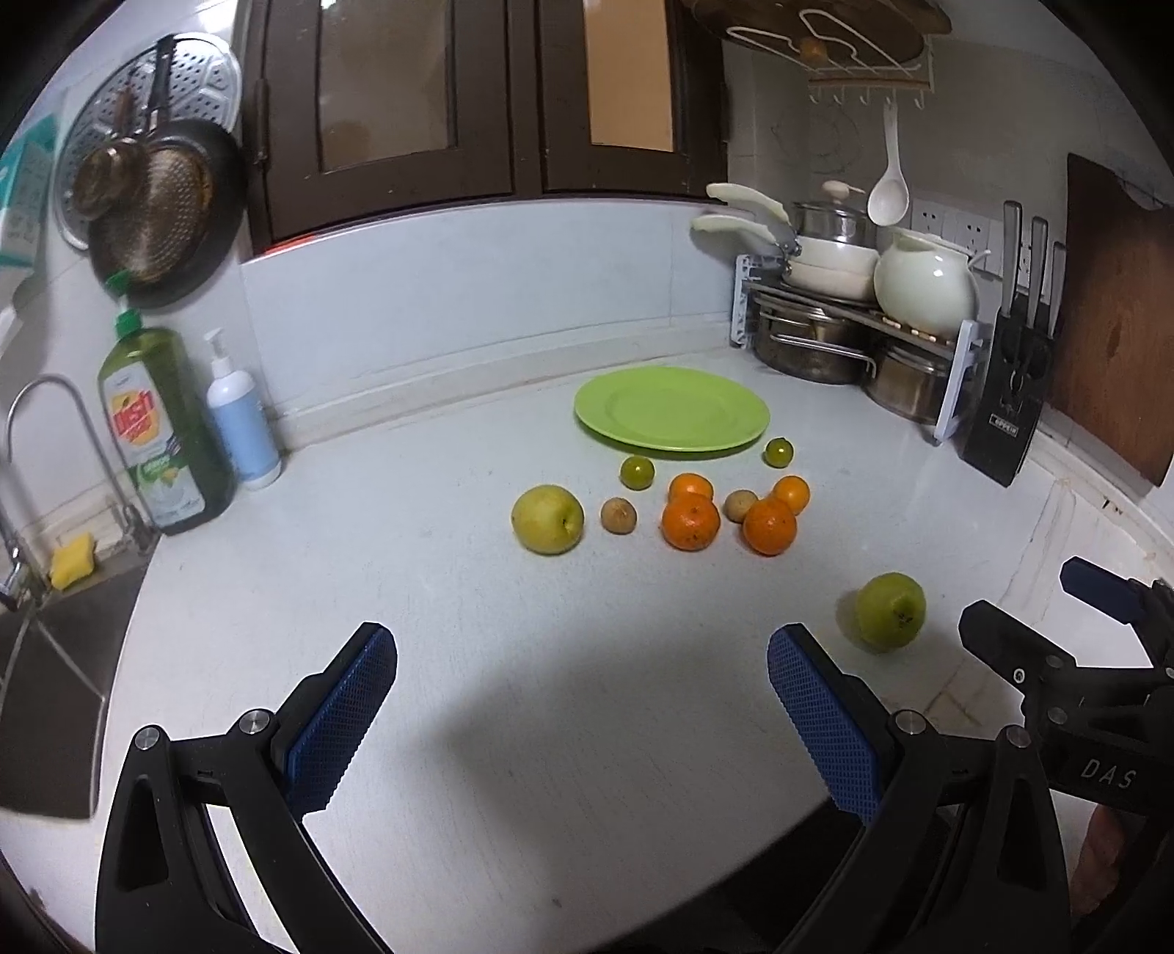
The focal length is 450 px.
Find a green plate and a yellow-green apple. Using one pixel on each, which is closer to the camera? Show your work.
Green plate: pixel (672, 408), depth ≈ 51.8 cm
Yellow-green apple: pixel (547, 519), depth ≈ 30.7 cm
Depths: 30.7 < 51.8
Closer to the camera: yellow-green apple
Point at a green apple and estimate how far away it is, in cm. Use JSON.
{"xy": [890, 611], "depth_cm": 21.7}
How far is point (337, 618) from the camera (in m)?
0.278
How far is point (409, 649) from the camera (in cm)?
26.0
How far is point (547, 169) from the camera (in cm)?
52.0
